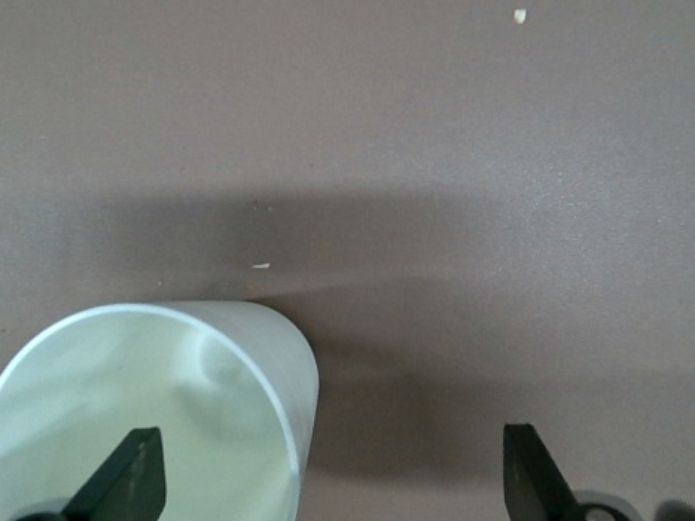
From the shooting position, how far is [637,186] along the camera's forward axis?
0.631ft

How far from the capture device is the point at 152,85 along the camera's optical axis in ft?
0.697

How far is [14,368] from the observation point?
0.135 m

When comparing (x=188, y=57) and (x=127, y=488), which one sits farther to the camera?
(x=188, y=57)

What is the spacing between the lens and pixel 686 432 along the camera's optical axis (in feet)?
0.639

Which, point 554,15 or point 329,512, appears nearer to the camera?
point 554,15

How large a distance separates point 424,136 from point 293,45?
5.8 cm

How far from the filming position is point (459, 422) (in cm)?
20.5

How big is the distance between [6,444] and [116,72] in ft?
0.443

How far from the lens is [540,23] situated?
193 millimetres

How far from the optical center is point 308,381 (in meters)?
0.179

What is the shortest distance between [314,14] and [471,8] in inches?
2.20

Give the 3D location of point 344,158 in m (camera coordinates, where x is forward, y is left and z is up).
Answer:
(0.205, 0.001, 0.037)

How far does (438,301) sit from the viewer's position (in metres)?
0.203

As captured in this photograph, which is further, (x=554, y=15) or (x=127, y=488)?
(x=554, y=15)

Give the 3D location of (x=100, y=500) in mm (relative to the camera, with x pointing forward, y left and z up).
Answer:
(121, 50, -48)

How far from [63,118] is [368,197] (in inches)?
4.71

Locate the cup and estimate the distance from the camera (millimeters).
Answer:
(174, 399), 215 millimeters
